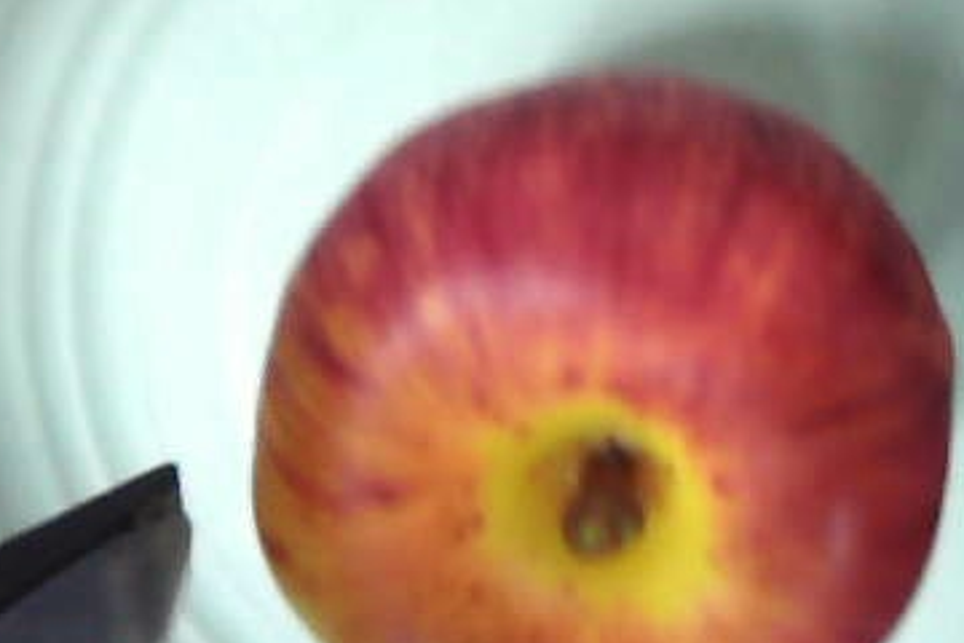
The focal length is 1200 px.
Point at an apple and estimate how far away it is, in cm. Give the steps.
Pixel: (603, 446)
Endpoints: (266, 378), (945, 446)
Size in the image = √((945 - 266)² + (446 - 378)²) = 682 px
Real size ≈ 6.1 cm
Depth = focal length · real size / size in the image = 1200 · 6.1 / 682 = 10.7 cm
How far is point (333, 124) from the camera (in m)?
0.169
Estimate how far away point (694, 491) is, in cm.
10.6
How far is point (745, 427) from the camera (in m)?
0.101
